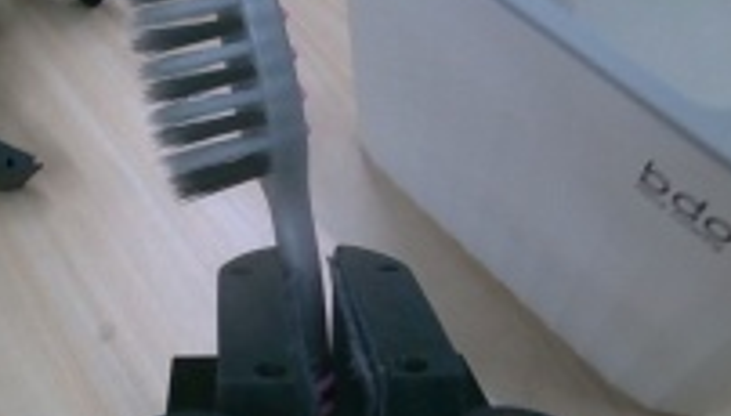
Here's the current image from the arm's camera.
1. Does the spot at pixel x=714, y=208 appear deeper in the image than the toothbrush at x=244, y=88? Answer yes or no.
yes
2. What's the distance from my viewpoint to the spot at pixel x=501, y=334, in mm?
245 millimetres
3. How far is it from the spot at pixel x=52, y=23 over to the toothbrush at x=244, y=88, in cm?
26 centimetres
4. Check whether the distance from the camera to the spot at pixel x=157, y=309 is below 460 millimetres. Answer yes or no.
yes
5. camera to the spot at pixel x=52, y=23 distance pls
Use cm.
32 centimetres
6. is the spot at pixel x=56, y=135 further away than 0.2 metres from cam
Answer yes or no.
yes
